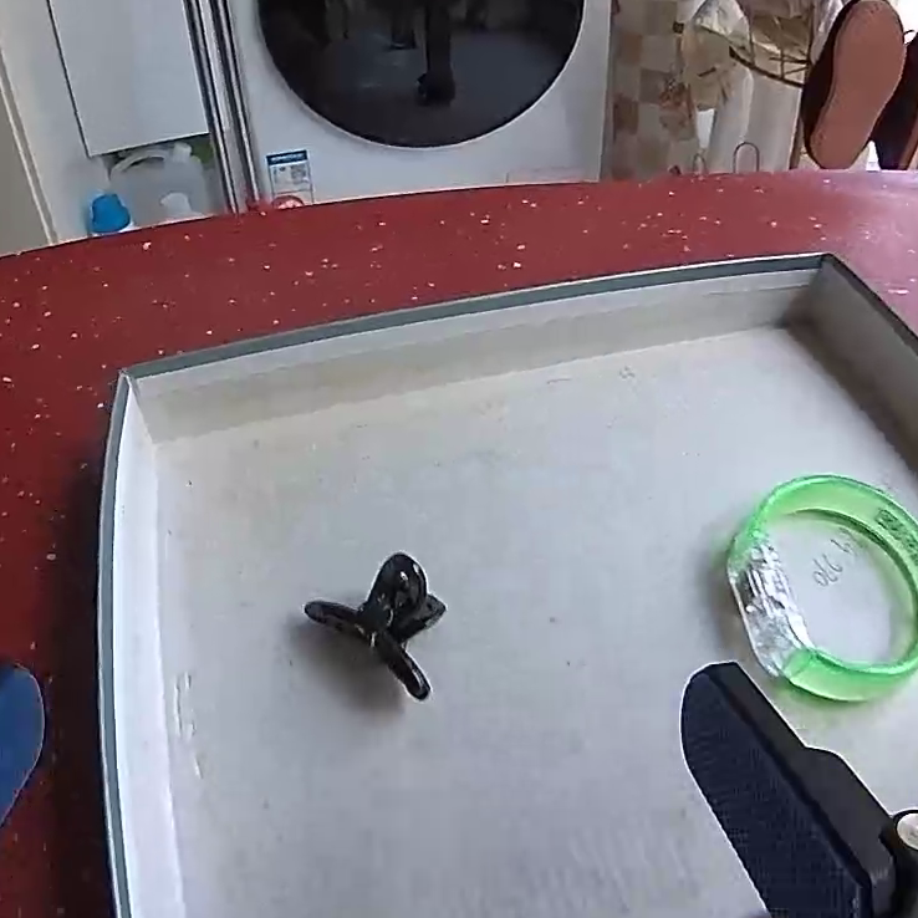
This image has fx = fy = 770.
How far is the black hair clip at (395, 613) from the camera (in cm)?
20.9
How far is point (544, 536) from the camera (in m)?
0.233
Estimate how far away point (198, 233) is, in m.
0.391
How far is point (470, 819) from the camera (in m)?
0.173
